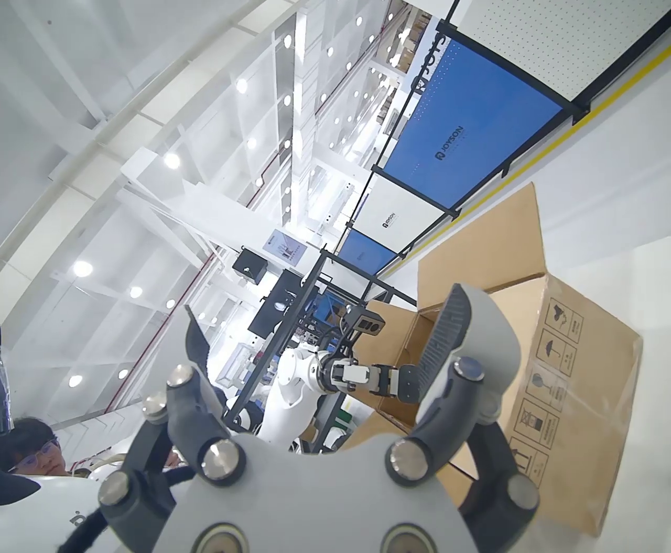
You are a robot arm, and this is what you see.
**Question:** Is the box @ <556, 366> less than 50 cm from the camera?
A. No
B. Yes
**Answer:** B.

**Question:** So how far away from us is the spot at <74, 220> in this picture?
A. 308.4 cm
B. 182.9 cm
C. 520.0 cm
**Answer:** A.

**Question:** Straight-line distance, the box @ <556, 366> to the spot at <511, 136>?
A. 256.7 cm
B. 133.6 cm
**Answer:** A.

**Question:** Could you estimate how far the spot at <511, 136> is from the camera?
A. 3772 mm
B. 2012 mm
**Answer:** B.

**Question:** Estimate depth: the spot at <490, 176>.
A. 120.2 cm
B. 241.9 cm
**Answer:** B.

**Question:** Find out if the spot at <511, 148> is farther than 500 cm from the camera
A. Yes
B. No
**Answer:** B.

